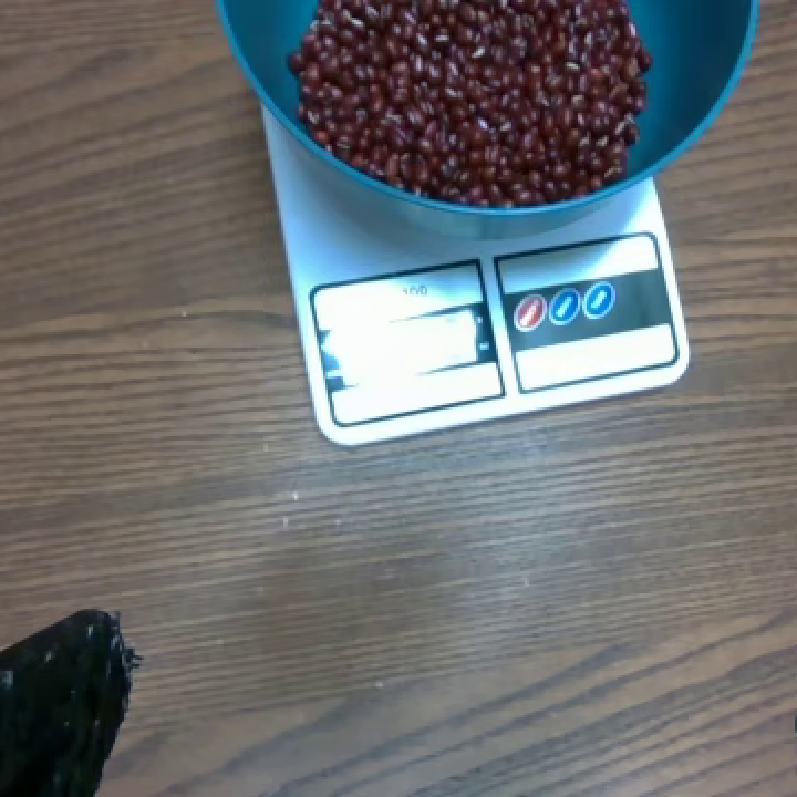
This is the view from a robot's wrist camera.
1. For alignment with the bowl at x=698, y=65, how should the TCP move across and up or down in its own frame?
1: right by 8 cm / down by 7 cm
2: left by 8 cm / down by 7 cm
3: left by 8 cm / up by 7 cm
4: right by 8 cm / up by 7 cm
4
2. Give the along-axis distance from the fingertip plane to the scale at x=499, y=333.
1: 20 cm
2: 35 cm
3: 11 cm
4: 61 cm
1
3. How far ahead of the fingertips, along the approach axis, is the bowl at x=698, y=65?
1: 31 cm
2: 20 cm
2
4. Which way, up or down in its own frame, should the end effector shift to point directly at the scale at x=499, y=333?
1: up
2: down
2
